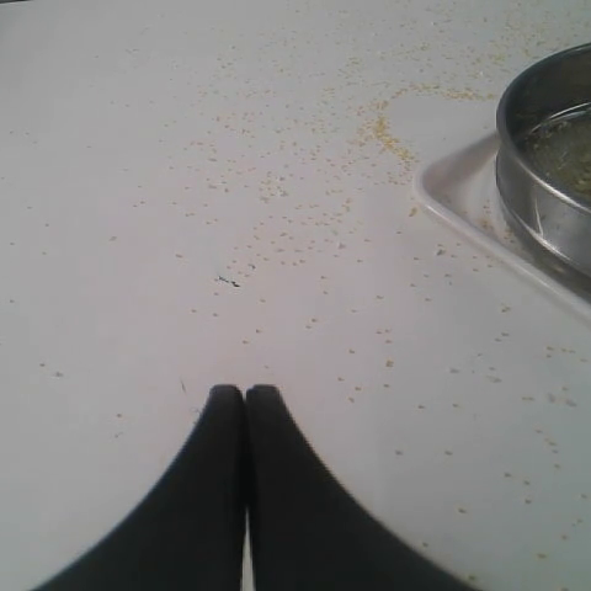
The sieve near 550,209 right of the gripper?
Yes.
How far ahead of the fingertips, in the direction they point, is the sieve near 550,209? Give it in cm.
16.6 cm.
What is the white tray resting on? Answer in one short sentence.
The white tray is resting on the white table.
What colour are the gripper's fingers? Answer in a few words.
Black
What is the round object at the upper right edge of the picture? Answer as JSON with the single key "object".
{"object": "round metal sieve"}
